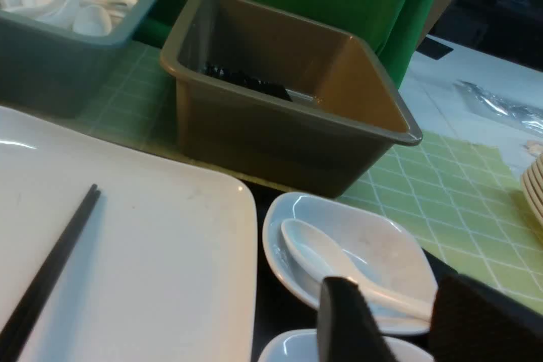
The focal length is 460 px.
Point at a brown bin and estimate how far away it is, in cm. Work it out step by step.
Position in the image: (306, 142)
Edge pixels: (160, 61), (420, 139)
Apparent size = √((420 − 160)² + (139 − 61)²) = 271 px
True size ≈ 22.2 cm
Depth = focal length × true size ÷ apparent size = 460 × 22.2 ÷ 271 = 37.7 cm
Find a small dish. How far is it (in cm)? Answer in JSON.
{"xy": [387, 255], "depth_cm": 36.7}
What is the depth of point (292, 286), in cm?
30.3
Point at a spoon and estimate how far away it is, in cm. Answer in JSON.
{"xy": [319, 256], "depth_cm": 34.5}
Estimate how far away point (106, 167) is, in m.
0.366
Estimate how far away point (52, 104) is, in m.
0.417
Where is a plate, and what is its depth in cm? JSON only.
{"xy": [152, 300], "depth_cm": 28.4}
